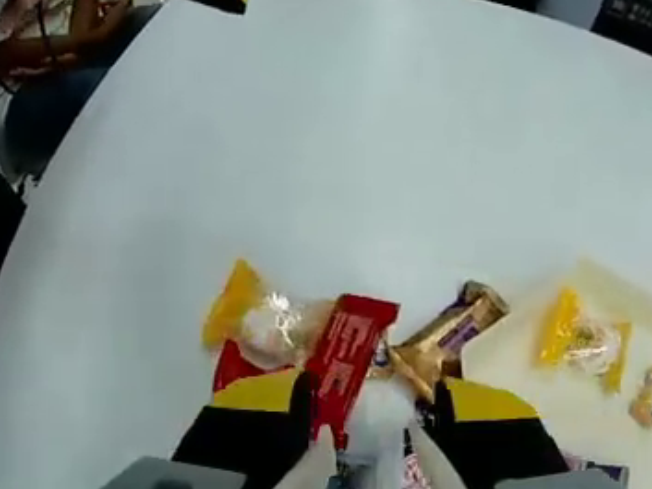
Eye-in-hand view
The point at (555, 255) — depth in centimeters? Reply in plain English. Around 25.4 cm.
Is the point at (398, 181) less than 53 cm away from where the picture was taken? Yep.
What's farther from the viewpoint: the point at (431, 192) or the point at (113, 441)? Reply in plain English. I think the point at (431, 192).
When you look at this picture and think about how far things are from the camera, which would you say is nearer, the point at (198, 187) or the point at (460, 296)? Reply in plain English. Should be the point at (460, 296).
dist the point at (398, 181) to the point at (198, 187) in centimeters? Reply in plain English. About 14.7 cm, straight-line.
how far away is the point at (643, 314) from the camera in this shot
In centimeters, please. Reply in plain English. It's 20.6 cm away.
